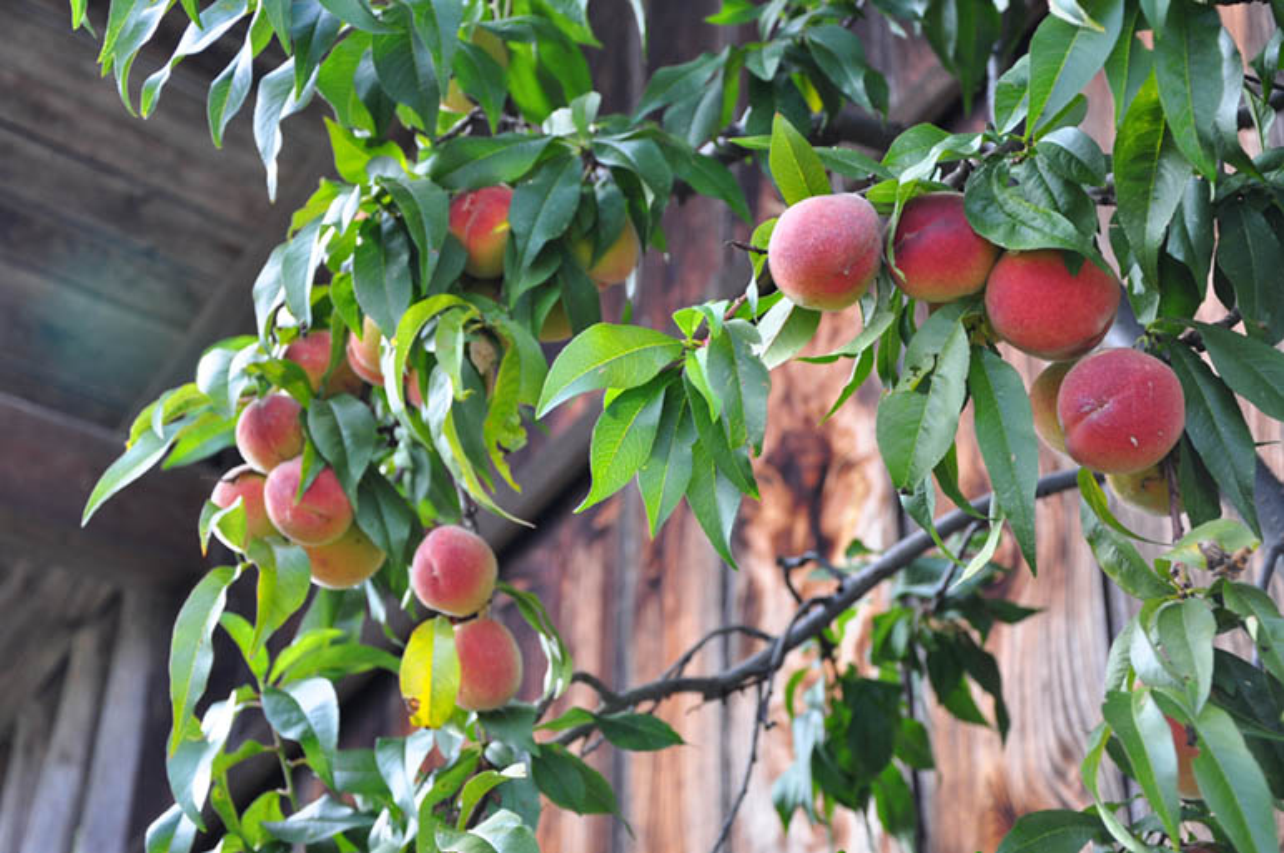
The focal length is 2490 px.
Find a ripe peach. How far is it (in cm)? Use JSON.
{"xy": [1050, 303], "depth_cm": 120.6}
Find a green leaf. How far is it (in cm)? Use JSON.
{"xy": [1007, 443], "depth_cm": 117.9}
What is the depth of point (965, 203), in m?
1.216
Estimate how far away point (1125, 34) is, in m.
1.200
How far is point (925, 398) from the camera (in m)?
1.192
